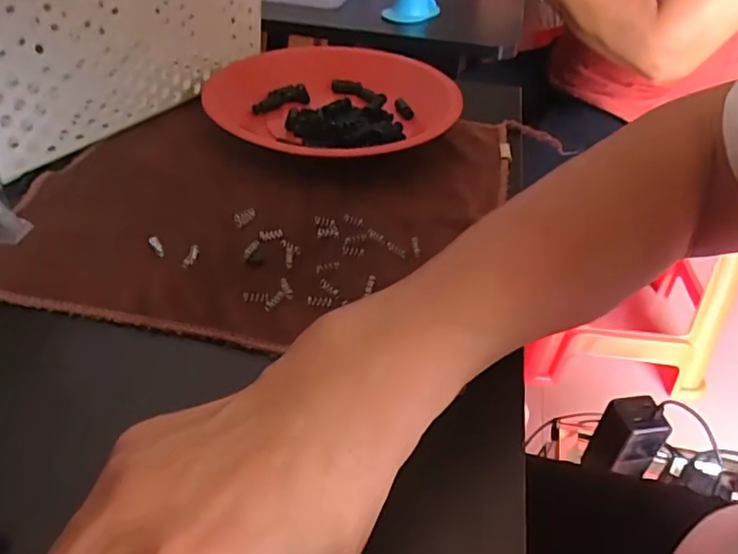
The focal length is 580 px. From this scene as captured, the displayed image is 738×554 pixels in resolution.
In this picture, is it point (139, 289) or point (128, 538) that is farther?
point (139, 289)

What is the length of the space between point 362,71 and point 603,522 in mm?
439

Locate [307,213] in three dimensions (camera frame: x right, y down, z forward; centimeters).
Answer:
(-3.8, -4.0, 36.5)

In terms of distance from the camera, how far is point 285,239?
0.346 m

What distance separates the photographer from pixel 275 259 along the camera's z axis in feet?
1.094

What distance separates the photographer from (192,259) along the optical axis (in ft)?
1.081

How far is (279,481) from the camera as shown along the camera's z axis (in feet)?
0.515

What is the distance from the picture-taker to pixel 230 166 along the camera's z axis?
1.293 feet

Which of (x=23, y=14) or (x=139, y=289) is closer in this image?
(x=139, y=289)

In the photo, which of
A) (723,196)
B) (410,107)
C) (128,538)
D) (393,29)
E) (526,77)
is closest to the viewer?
(128,538)

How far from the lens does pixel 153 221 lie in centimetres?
35.4

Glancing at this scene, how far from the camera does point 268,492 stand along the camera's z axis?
0.153 m

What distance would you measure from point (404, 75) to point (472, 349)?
348 millimetres

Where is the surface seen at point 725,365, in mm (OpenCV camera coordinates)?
(808, 201, 1319)

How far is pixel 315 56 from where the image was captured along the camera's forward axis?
53.1 cm

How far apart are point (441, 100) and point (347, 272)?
212 mm

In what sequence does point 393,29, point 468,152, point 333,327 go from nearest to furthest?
point 333,327 < point 468,152 < point 393,29

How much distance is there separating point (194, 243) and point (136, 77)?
14.24 inches

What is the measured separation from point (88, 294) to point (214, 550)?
0.682 ft

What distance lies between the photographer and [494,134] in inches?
18.54

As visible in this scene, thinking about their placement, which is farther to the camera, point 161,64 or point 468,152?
point 161,64

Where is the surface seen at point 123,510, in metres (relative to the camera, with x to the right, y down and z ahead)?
(-0.063, 0.060, 0.149)

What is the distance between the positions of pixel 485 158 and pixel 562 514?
1.014ft
